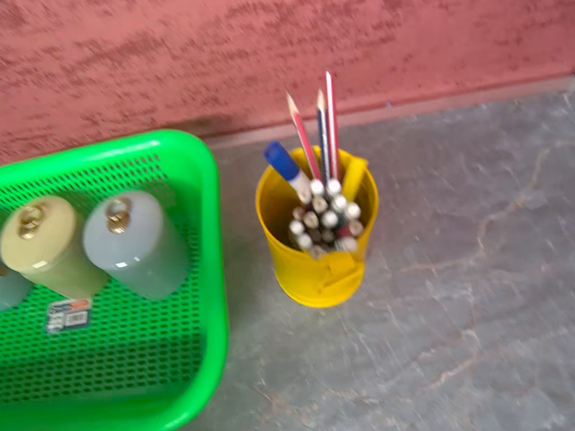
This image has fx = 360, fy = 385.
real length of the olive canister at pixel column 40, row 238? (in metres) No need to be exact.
Approximately 0.10 m.
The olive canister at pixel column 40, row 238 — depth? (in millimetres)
It's about 345 mm away.
